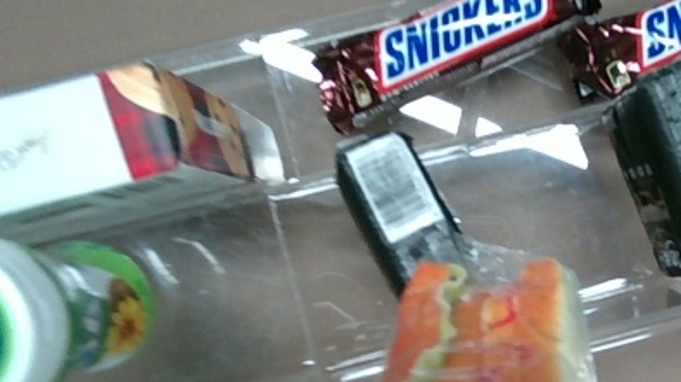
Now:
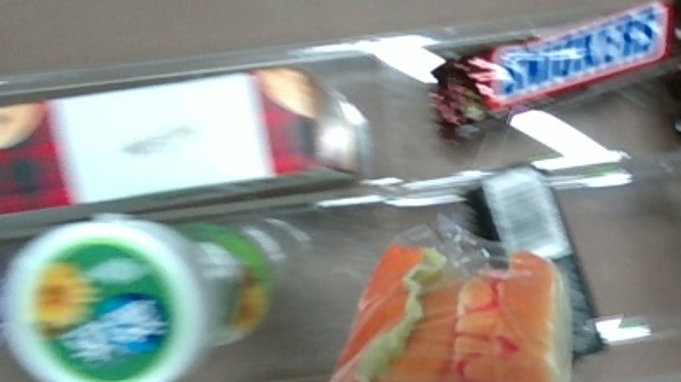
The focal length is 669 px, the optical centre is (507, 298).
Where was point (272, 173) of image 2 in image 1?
[134, 178]
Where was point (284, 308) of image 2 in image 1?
[199, 328]
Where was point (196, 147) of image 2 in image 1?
[49, 160]
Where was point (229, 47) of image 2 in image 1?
[110, 64]
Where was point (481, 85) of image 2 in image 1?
[368, 70]
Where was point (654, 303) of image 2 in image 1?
[585, 278]
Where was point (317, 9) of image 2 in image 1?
[197, 15]
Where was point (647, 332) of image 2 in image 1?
hidden
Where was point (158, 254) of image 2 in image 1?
out of view
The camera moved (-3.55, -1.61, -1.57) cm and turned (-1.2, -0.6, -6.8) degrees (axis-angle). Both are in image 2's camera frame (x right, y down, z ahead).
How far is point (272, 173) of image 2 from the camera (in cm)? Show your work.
Same point in image 1: (134, 178)
Lens distortion: small
With the camera's turn undone = (134, 178) rotated by (1.2, 0.6, 6.8) degrees = (159, 121)
Parallax in x = 159 - 272 = -113 px
Pixels from centre = 159 - 507 = -348 px
Depth = (focal length * move right - pixels from centre * move ahead) / parallax = (669 * (-3.55) - (-348) * (-1.57)) / (-113) = (-2374.95 - 546.36) / (-113) = -2921.31 / (-113) = 25.9 cm
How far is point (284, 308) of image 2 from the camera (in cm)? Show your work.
Same point in image 1: (199, 328)
Lens distortion: small
With the camera's turn undone = (199, 328) rotated by (1.2, 0.6, 6.8) degrees = (207, 278)
Parallax in x = 207 - 284 = -77 px
Pixels from centre = 207 - 507 = -300 px
Depth = (focal length * move right - pixels from centre * move ahead) / parallax = (669 * (-3.55) - (-300) * (-1.57)) / (-77) = (-2374.95 - 471) / (-77) = -2845.95 / (-77) = 37.0 cm
